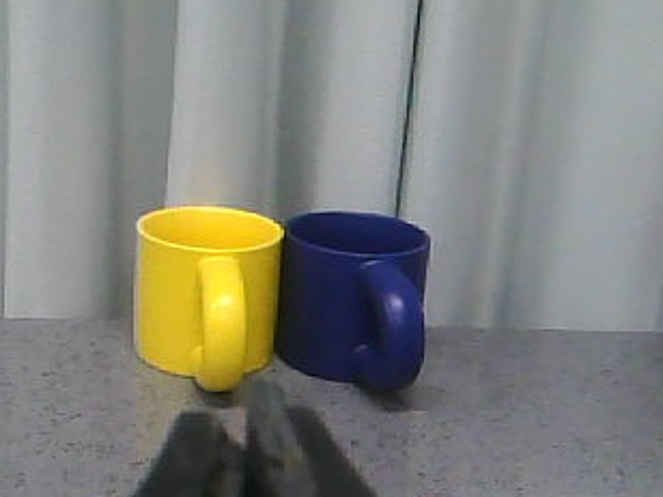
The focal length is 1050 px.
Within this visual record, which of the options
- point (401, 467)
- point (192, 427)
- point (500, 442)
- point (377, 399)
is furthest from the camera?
point (377, 399)

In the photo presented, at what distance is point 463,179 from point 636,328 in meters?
0.164

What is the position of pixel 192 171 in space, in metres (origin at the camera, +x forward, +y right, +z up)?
(0.675, -0.090, 0.050)

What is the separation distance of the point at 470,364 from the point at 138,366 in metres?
0.208

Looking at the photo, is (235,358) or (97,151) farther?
(97,151)

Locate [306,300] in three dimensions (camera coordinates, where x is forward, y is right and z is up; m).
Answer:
(0.625, -0.015, -0.031)

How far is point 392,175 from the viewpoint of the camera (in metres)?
0.690

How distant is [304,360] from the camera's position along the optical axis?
638 mm

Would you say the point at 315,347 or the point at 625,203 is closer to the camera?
the point at 315,347

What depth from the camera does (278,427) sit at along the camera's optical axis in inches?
4.44

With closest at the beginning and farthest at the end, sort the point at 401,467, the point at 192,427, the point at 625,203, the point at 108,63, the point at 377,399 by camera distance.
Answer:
the point at 192,427 → the point at 401,467 → the point at 377,399 → the point at 108,63 → the point at 625,203

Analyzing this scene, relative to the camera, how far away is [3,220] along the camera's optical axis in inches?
27.28

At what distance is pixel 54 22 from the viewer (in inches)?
24.96

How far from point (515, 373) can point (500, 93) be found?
0.179m

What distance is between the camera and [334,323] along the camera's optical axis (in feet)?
2.033

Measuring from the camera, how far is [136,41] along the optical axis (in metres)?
0.668

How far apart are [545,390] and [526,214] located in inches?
5.38

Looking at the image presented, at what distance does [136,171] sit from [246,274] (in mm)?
140

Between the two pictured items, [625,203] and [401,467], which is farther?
[625,203]

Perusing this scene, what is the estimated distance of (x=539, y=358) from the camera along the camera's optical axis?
0.693 metres

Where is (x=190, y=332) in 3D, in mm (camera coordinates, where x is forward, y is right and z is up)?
(606, -82, -49)

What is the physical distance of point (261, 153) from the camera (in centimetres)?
68.6

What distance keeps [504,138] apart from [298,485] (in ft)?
2.050
